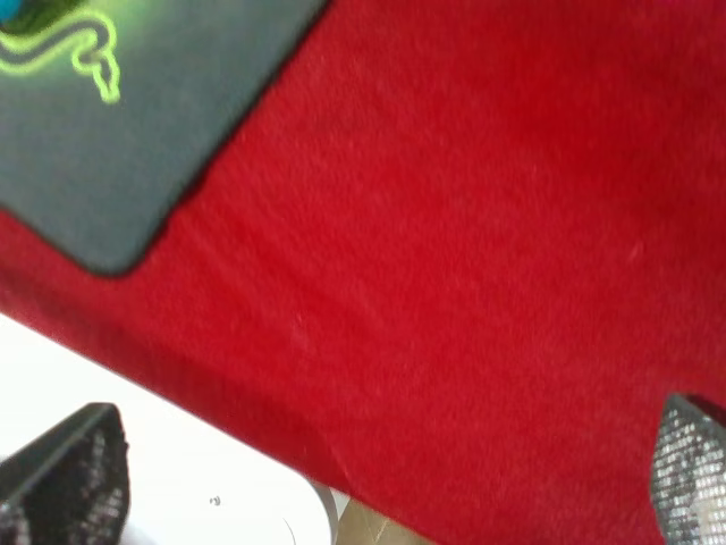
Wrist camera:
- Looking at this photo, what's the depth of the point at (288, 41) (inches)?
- roughly 13.8 in
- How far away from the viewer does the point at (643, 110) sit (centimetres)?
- roughly 33.7 cm
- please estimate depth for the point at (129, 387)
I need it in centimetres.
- roughly 34.9 cm
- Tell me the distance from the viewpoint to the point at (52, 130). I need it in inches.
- roughly 14.2 in
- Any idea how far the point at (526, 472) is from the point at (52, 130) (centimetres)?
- roughly 29.7 cm
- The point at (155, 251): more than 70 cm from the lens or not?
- no
